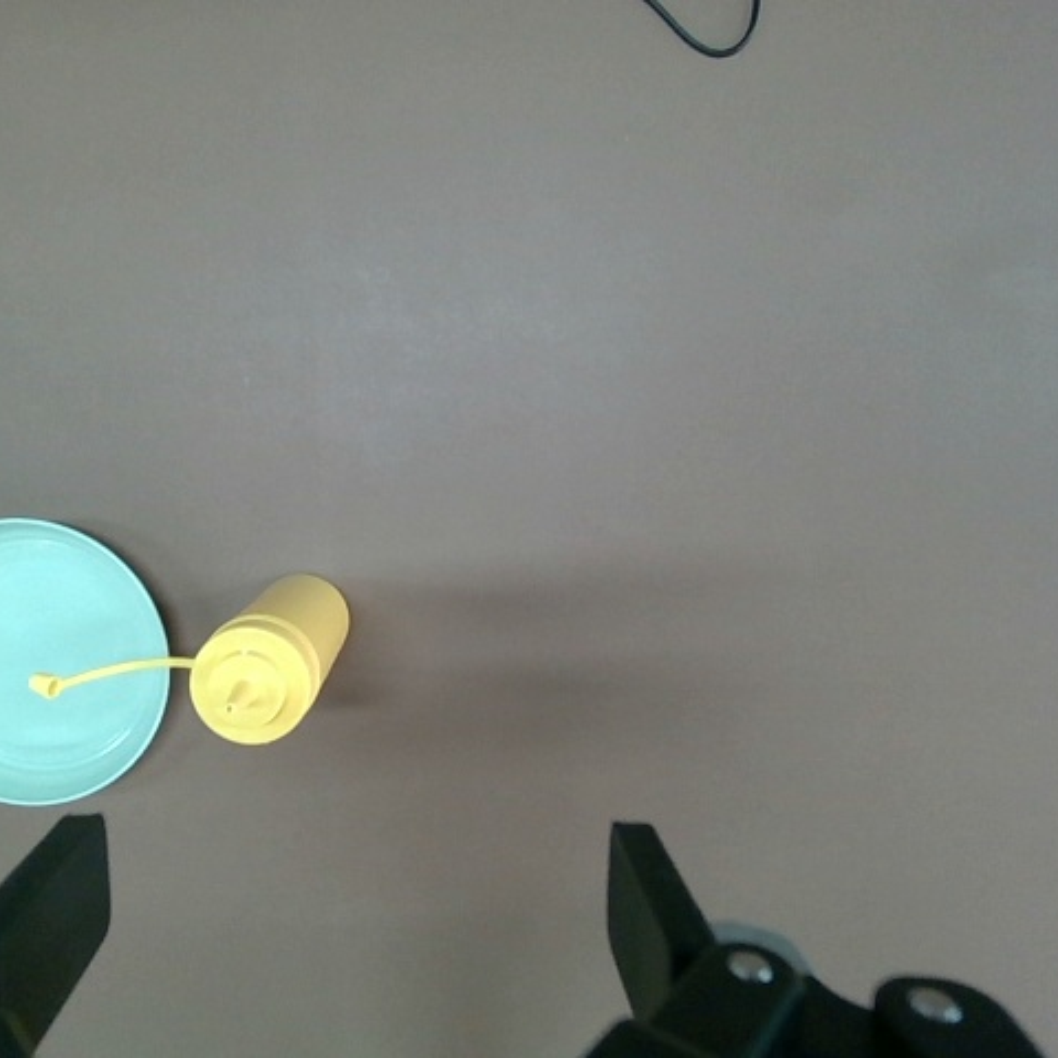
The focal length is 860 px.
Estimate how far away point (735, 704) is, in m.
0.587
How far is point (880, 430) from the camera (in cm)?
56.6
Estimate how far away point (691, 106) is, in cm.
54.8
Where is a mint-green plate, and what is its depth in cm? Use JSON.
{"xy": [7, 600], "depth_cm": 58.4}
